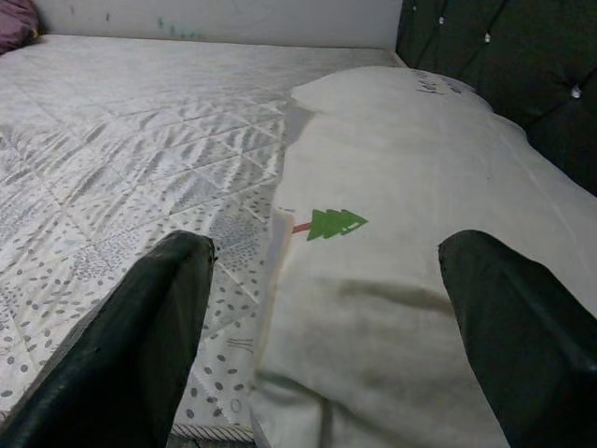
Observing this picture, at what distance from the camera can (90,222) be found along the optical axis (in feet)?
1.652

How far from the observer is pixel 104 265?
0.441m

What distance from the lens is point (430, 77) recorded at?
52.0cm

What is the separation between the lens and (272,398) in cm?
28.6

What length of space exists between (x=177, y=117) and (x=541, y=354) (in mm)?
831

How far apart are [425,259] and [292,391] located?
0.446 feet

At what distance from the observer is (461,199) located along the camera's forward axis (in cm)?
29.4

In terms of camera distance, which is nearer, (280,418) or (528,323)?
(528,323)

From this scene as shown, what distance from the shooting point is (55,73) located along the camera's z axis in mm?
1011

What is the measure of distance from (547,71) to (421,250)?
433 mm

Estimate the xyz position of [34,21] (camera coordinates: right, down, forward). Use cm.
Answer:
(-90.1, -68.2, 131.4)

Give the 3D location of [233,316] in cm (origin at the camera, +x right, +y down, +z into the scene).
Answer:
(-6.6, 9.7, 39.0)

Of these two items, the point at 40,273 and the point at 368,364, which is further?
the point at 40,273

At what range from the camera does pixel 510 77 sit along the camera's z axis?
0.613m

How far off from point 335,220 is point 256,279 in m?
0.171

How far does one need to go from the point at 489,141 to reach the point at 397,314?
0.711 feet

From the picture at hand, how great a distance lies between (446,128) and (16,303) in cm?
46.8

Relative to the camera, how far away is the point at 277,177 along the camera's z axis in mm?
628

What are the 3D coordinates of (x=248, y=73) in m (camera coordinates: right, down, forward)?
(-0.140, -0.415, 1.071)

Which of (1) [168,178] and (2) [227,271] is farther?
(1) [168,178]

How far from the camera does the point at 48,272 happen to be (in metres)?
0.430

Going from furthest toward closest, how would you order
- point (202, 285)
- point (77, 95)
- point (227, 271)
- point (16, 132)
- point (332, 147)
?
point (77, 95)
point (16, 132)
point (227, 271)
point (332, 147)
point (202, 285)

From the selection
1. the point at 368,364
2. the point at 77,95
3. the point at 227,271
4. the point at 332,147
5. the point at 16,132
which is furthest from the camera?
the point at 77,95
